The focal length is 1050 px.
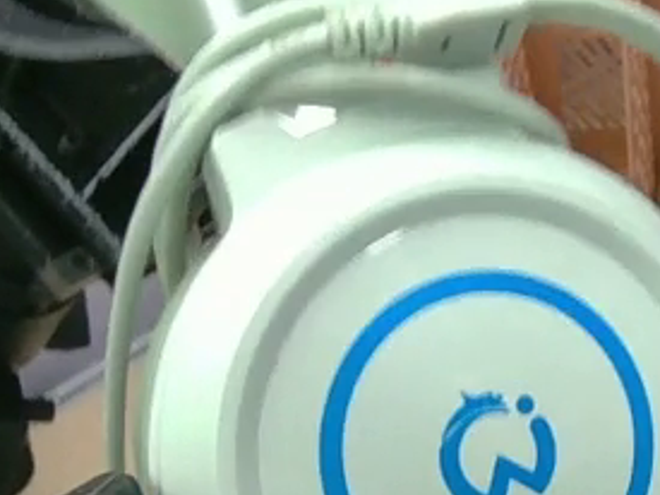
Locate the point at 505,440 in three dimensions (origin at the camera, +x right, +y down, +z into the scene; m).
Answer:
(0.025, 0.028, 0.145)

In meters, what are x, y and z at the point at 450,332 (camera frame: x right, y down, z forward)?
(0.017, 0.012, 0.146)

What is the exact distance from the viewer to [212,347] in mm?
146

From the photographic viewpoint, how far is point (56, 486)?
0.786 meters

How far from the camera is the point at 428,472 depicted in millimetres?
144

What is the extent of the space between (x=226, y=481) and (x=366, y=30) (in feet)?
0.218

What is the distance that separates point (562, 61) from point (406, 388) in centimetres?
62.2

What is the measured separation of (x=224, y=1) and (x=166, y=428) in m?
0.074

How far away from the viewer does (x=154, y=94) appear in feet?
0.992

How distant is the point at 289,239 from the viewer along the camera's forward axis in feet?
0.474

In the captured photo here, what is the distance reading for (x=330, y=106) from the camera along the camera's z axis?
160mm

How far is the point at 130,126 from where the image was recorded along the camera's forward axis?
31.0 centimetres

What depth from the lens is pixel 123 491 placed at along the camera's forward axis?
5.55 inches

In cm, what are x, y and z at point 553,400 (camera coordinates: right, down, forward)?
(3.2, 2.2, 14.7)

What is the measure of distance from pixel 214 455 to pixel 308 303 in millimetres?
24

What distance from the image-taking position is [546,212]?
0.148 meters
